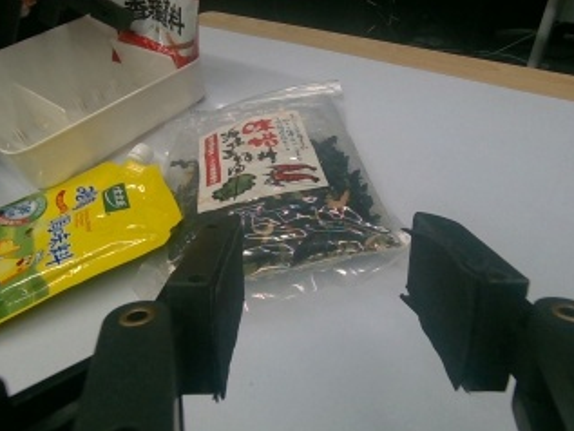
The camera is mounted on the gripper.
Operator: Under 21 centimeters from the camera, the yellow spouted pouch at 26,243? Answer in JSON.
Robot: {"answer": false}
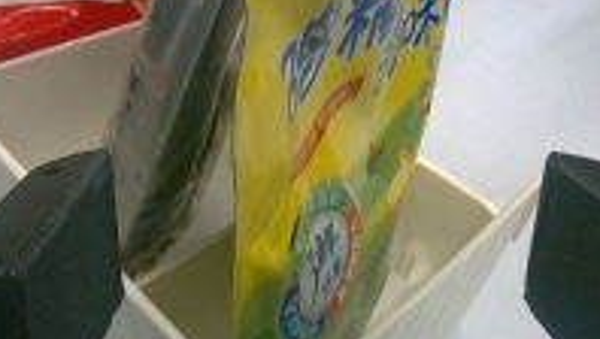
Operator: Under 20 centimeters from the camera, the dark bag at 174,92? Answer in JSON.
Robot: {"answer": true}
